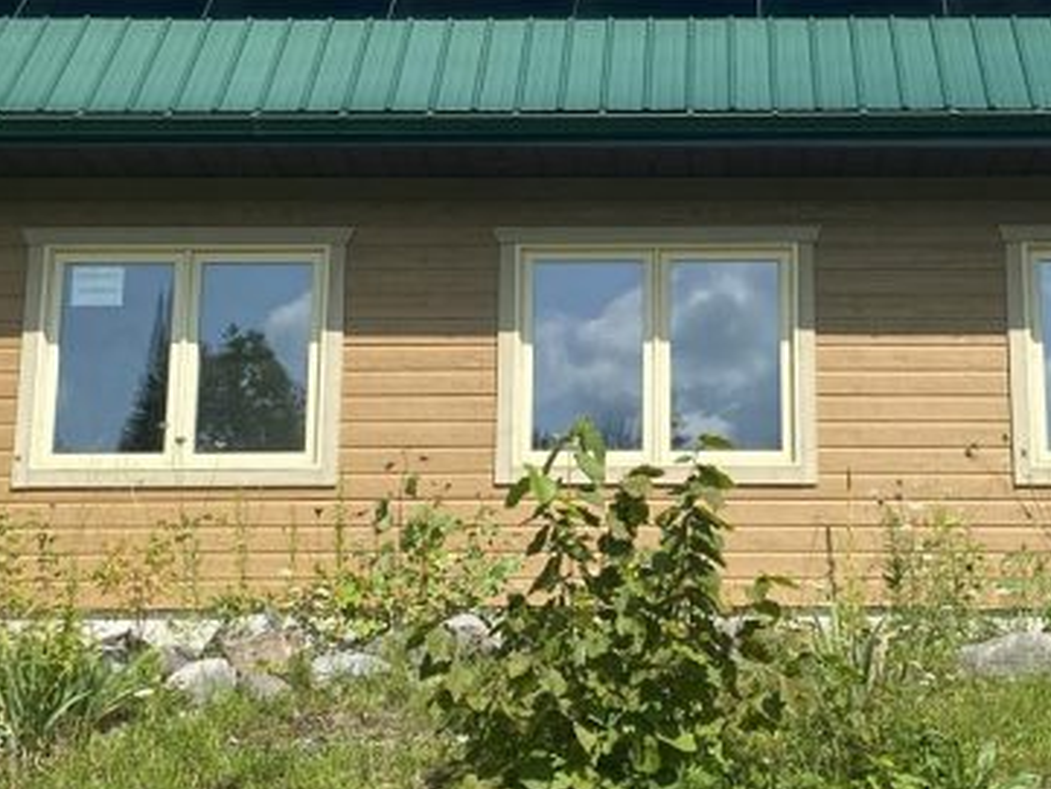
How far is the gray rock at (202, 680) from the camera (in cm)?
846.9
